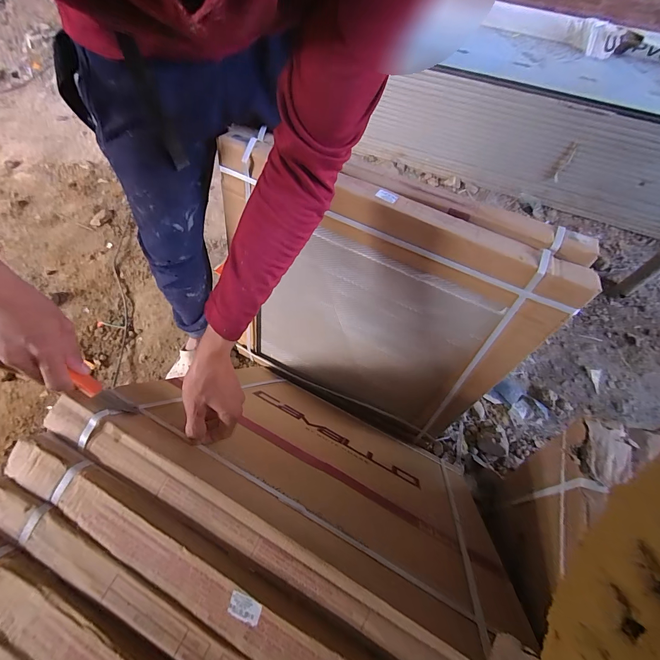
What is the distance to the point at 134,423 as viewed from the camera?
40.3 centimetres

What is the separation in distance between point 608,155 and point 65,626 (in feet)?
5.033

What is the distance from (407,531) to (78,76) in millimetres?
769

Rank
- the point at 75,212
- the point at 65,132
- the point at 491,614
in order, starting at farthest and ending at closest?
the point at 65,132, the point at 75,212, the point at 491,614

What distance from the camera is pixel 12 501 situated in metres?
0.342

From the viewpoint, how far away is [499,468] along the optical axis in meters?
0.892

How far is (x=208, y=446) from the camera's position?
16.93 inches

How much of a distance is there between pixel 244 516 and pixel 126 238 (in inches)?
50.06

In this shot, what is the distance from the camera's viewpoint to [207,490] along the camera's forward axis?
35.3cm

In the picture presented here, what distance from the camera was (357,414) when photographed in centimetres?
86.1

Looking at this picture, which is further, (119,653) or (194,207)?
(194,207)

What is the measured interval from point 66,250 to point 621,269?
77.81 inches

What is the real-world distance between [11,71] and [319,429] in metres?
2.529

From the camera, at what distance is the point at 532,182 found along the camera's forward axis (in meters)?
1.192

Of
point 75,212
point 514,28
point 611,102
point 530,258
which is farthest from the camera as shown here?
point 75,212

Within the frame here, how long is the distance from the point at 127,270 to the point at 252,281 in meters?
1.051

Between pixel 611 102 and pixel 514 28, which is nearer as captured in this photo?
pixel 611 102

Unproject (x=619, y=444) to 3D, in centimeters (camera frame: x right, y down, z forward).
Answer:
(30.7, 12.1, 34.1)

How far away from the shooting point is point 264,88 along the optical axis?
485 millimetres

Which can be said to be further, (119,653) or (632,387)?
(632,387)

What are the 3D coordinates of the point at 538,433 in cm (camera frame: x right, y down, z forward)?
(61.0, 30.2, 94.2)

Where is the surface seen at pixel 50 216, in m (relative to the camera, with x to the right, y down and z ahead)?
(-1.122, -0.456, 1.291)

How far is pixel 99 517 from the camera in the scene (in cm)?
33.7
